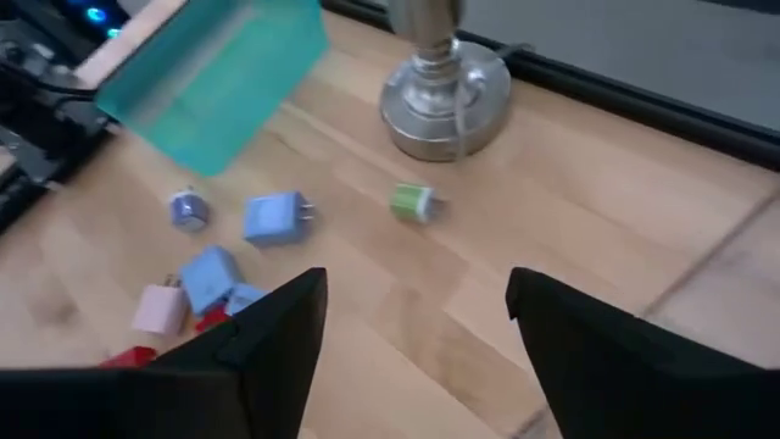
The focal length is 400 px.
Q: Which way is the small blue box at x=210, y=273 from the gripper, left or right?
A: From what I can see, left.
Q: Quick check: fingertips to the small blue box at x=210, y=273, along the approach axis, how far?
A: Roughly 23.8 centimeters ahead of the tips.
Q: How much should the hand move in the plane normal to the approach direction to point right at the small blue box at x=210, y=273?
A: Shift 18.1 centimeters to the left and 12.7 centimeters down.
